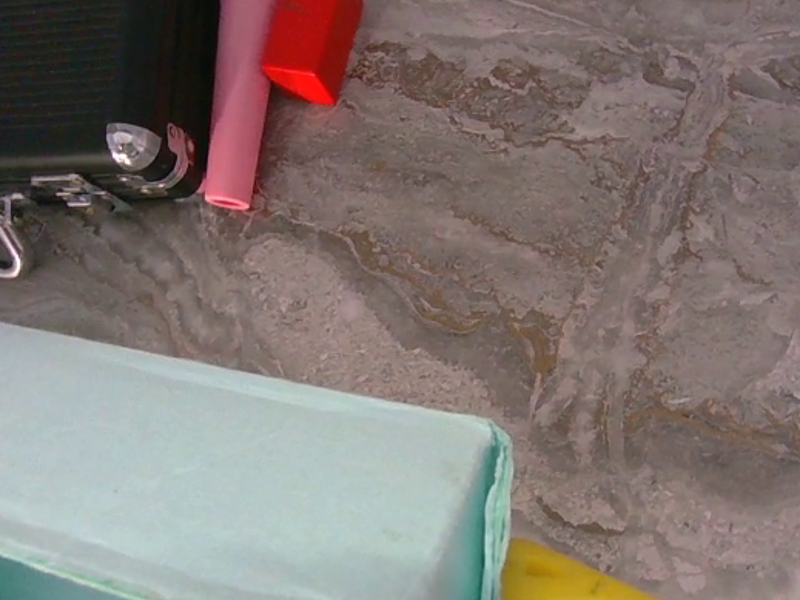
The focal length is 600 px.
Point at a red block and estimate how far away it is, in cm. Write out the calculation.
Position in the image: (319, 8)
Edge pixels: (272, 23), (352, 45)
Size in the image = √((352 - 272)² + (45 - 23)²) = 83 px
Real size ≈ 4.0 cm
Distance from the camera = focal length · real size / size in the image = 600 · 4.0 / 83 = 28.9 cm
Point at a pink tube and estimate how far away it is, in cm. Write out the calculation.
Position in the image: (241, 80)
Edge pixels: (215, 89), (268, 94)
Size in the image = √((268 - 215)² + (94 - 89)²) = 53 px
Real size ≈ 2.5 cm
Distance from the camera = focal length · real size / size in the image = 600 · 2.5 / 53 = 28.3 cm
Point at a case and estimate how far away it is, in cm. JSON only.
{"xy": [90, 70], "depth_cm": 26.1}
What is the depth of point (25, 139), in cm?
26.3
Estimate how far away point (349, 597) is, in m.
0.064
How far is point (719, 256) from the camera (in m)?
0.276
